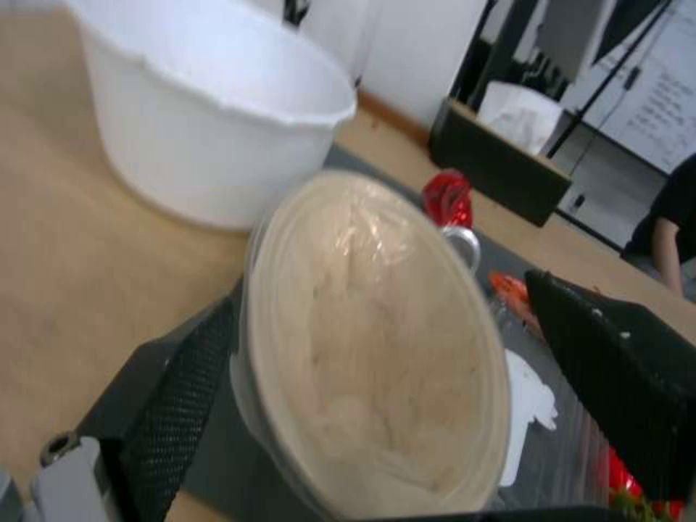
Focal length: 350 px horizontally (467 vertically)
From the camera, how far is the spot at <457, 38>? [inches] Around 23.7 inches
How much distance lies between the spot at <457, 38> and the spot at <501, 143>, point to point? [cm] Around 15.6 centimeters
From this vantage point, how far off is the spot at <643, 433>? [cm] Around 7.1 centimeters
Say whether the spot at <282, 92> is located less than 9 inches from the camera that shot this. No
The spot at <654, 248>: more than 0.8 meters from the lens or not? Yes
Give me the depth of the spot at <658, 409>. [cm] Around 6.7 centimeters
